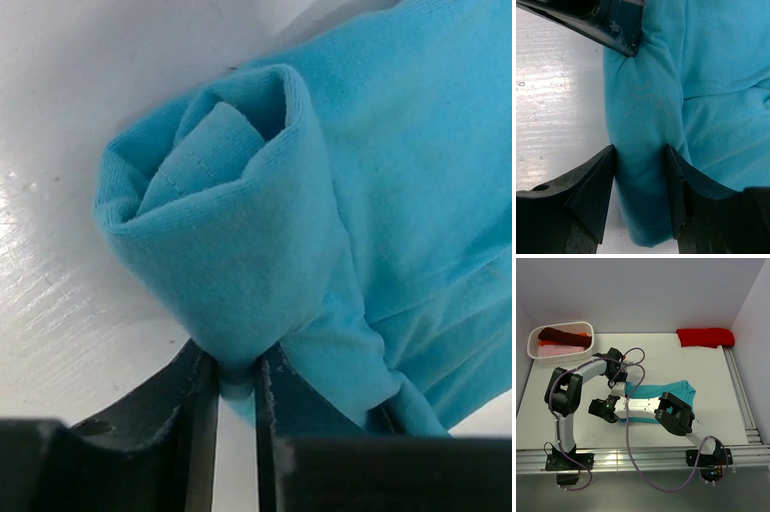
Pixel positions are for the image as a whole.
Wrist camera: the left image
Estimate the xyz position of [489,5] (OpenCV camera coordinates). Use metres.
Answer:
(0.057, -0.061, 0.124)

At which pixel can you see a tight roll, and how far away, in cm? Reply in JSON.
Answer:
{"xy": [223, 209], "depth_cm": 10.9}

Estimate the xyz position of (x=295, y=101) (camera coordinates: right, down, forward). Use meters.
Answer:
(0.009, -0.033, 0.110)

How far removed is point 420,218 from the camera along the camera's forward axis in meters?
0.160

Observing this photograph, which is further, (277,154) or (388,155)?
(388,155)

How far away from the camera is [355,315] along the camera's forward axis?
0.164 meters

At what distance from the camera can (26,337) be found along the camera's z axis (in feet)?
0.462

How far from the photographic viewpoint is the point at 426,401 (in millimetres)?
208

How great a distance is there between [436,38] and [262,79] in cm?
4.6

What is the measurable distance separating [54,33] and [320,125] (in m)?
0.062

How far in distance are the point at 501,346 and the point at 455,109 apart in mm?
127

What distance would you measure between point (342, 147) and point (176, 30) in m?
0.052

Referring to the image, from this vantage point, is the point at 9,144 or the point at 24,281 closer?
the point at 9,144

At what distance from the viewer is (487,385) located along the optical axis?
0.236 meters

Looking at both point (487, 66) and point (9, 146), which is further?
point (487, 66)

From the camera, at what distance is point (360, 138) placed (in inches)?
5.36

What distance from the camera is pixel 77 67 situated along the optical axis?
0.107m

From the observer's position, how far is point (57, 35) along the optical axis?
0.335 feet
